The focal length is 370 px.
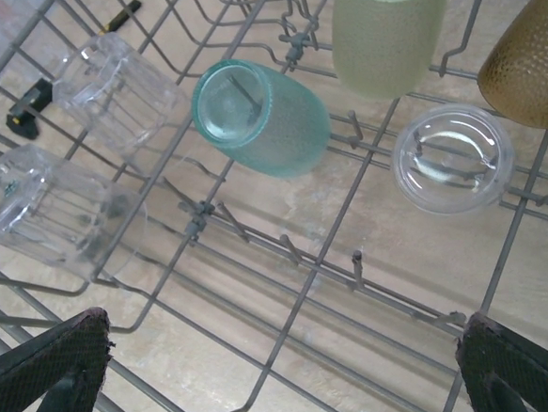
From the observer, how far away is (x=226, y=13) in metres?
0.45

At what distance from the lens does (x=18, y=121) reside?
0.47 metres

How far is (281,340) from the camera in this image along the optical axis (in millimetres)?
259

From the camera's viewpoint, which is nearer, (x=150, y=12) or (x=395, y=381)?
(x=395, y=381)

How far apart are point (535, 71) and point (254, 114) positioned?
0.547ft

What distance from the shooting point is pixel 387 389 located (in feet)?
0.82

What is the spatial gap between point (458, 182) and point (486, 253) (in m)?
0.12

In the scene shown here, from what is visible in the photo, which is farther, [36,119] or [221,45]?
[36,119]

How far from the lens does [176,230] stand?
1.132 ft

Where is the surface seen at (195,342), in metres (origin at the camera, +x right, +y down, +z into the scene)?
(-0.065, 0.113, 0.306)

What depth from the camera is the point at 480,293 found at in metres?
0.26

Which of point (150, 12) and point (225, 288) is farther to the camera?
point (150, 12)

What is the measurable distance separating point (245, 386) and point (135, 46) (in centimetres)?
42.3

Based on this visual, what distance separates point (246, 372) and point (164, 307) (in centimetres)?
8.6

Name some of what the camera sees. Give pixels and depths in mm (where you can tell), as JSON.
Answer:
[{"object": "rack floor", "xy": [303, 294], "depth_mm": 263}, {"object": "teal cup", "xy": [264, 116], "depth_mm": 214}, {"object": "clear cup", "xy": [452, 158]}]

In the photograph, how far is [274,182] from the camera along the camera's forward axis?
34.2cm

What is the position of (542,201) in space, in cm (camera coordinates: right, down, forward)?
(17.5, -0.3, 23.5)

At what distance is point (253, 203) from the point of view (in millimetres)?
340
